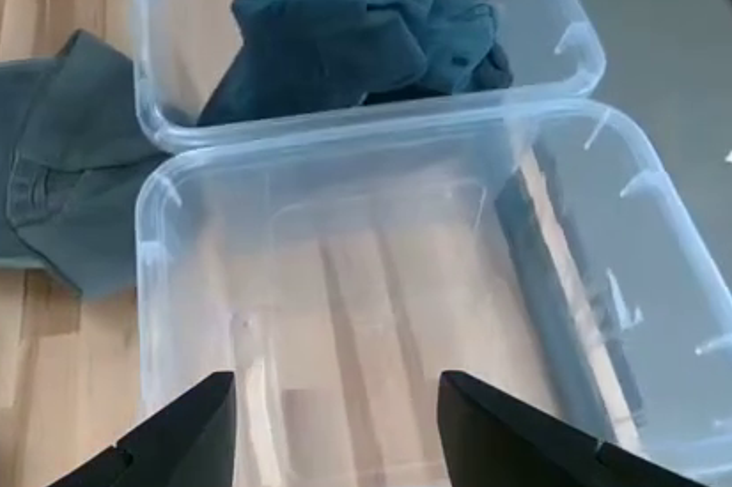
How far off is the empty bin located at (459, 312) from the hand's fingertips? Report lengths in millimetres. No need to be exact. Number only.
327
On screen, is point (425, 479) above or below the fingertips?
below
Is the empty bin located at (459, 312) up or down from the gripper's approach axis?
down
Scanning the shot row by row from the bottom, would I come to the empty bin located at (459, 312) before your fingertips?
no
